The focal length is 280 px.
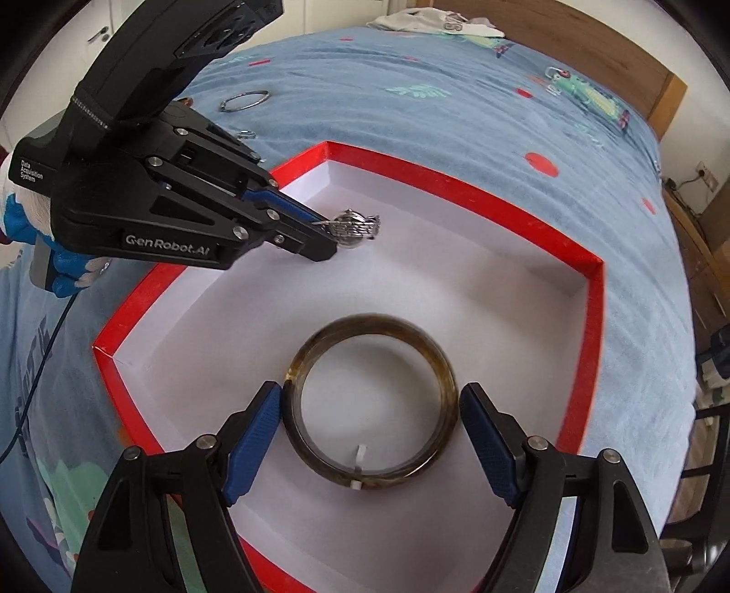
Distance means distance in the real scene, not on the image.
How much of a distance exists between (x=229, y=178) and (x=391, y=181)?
10.2cm

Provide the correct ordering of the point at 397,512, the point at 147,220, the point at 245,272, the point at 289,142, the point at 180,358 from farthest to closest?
the point at 289,142 > the point at 245,272 > the point at 180,358 > the point at 397,512 > the point at 147,220

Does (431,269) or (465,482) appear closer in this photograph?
(465,482)

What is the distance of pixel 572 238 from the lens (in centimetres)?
18.1

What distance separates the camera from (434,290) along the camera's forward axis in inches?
5.98

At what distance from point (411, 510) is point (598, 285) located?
15.0 centimetres

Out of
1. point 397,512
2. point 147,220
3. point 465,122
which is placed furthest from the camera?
point 465,122

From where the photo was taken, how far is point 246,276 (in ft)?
0.49

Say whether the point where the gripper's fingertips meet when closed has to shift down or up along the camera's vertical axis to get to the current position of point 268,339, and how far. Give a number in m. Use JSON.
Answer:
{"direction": "up", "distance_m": 0.022}

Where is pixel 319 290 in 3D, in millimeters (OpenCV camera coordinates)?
(-28, -11, 148)

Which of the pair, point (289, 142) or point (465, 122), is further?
point (465, 122)

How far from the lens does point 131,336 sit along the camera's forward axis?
11.1 cm

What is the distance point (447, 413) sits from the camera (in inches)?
4.39

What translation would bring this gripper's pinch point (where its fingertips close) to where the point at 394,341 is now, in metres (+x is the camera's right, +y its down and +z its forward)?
(0.010, -0.022, 0.004)

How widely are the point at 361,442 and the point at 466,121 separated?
0.34m

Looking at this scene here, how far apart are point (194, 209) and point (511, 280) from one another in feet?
0.55

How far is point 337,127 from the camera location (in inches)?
8.83

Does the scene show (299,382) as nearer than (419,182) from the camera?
Yes

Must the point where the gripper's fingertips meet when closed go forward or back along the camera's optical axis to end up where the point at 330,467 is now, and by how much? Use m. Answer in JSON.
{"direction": "back", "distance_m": 0.032}

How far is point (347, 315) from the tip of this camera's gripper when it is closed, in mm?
39

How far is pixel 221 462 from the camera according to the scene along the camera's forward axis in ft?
0.20

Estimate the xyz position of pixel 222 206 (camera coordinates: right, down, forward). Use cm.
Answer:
(-5.8, -4.1, 9.4)

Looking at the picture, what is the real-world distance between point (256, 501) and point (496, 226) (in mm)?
193

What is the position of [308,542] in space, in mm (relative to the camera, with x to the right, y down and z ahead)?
(-27, 99, 88)

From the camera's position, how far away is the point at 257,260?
0.15m

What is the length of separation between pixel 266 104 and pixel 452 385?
351mm

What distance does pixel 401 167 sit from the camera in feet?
0.53
